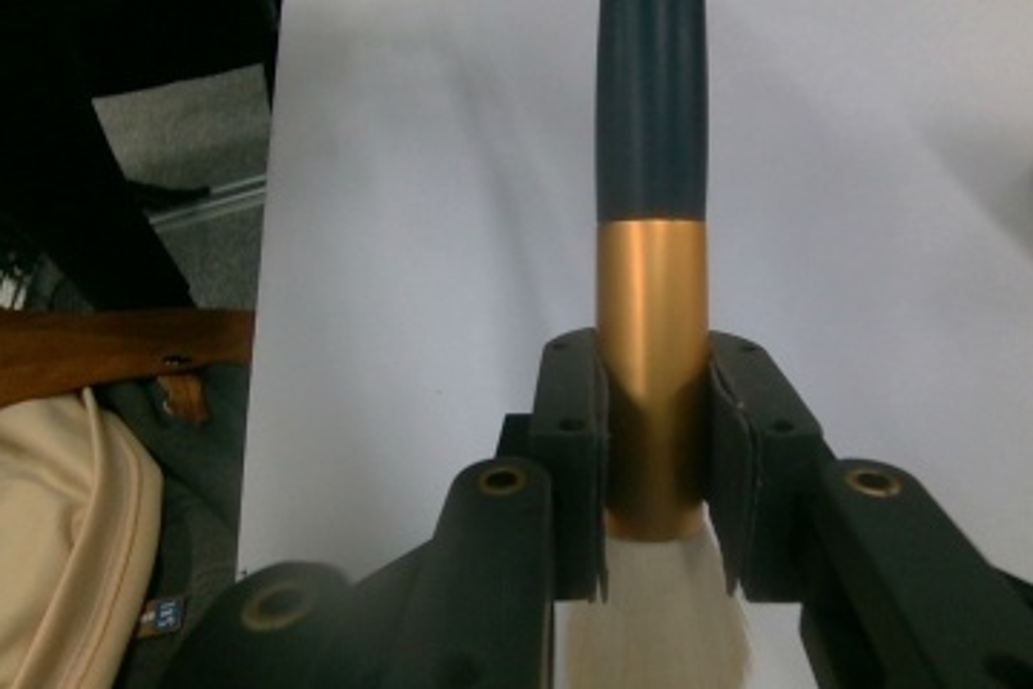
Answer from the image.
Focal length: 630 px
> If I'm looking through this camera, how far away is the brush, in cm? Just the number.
7.3
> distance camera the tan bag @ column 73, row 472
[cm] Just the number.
25.5
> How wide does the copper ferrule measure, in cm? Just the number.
1.2
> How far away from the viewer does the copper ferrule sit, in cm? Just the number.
7.6
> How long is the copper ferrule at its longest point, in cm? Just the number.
4.1
